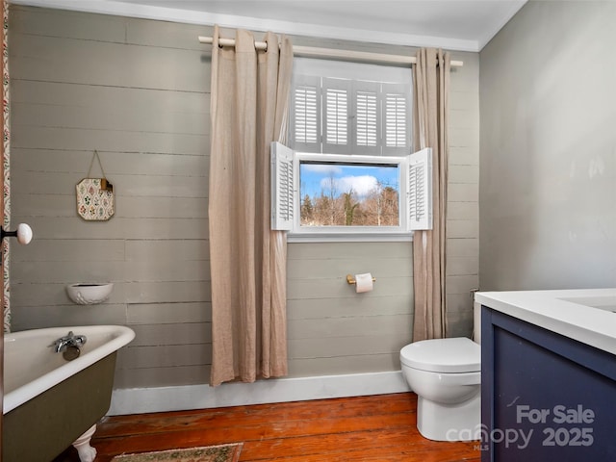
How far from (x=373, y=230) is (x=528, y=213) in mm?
892

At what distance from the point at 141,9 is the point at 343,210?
179 centimetres

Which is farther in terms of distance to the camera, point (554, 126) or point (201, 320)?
point (201, 320)

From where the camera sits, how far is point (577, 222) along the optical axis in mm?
1444

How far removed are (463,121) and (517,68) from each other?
0.43m

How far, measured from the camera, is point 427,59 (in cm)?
202

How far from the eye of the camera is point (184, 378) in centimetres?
193

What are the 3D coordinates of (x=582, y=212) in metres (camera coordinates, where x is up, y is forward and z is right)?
(0.09, 1.42, 1.30)

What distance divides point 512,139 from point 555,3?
0.68 metres

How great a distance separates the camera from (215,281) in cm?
181

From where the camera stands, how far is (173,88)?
6.24 ft

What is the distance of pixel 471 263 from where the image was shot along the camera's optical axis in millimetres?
2178

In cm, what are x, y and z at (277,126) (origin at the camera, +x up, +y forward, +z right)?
(65, 186, -19)

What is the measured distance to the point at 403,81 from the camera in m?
2.09

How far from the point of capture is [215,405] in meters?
1.93

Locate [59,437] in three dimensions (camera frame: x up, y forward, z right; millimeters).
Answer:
(-820, 1190, -988)

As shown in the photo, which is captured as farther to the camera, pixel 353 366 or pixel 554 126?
pixel 353 366

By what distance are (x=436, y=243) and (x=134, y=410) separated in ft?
7.24

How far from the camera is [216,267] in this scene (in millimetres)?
1812

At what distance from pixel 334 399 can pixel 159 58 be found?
249cm

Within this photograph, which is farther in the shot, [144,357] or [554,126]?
[144,357]
